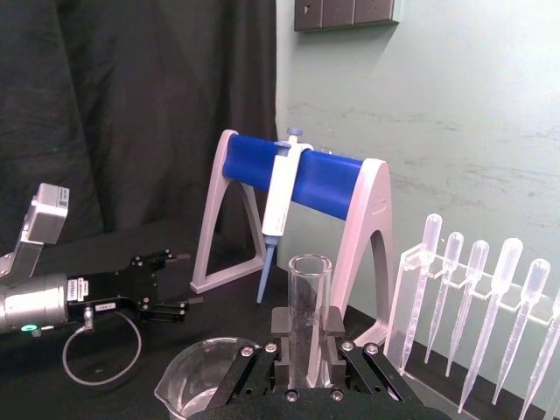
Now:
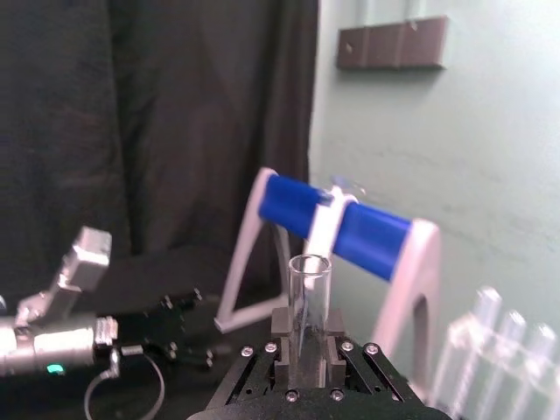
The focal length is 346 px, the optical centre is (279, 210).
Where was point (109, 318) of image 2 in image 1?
[81, 279]
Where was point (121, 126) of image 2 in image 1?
[79, 100]
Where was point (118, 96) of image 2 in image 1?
[72, 69]
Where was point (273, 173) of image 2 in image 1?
[234, 133]
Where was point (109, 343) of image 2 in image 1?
[81, 299]
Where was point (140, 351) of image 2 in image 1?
[113, 307]
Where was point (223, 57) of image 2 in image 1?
[179, 24]
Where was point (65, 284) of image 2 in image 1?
[26, 239]
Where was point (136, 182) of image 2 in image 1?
[101, 158]
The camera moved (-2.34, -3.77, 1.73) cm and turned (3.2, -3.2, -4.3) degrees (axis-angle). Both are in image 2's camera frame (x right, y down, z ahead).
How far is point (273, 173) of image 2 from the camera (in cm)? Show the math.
In image 1: (234, 133)
Lens distortion: small
With the camera's turn undone = (234, 133) rotated by (-3.2, 3.2, 4.3) degrees = (259, 151)
Parallax in y = 151 - 173 = -22 px
Pixels from centre = 151 - 210 = -59 px
Depth = (focal length × move down - pixels from centre × move ahead) / parallax = (346 × (-3.77) - (-59) × 1.73) / (-22) = (-1304.42 - (-102.07)) / (-22) = -1202.35 / (-22) = 54.7 cm
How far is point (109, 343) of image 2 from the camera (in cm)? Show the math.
In image 1: (81, 299)
Lens distortion: small
With the camera's turn undone = (81, 299) rotated by (-3.2, 3.2, 4.3) degrees = (97, 303)
Parallax in y = 303 - 343 = -40 px
Pixels from centre = 303 - 210 = 93 px
Depth = (focal length × move down - pixels from centre × move ahead) / parallax = (346 × (-3.77) - 93 × 1.73) / (-40) = (-1304.42 - 160.89) / (-40) = -1465.31 / (-40) = 36.6 cm
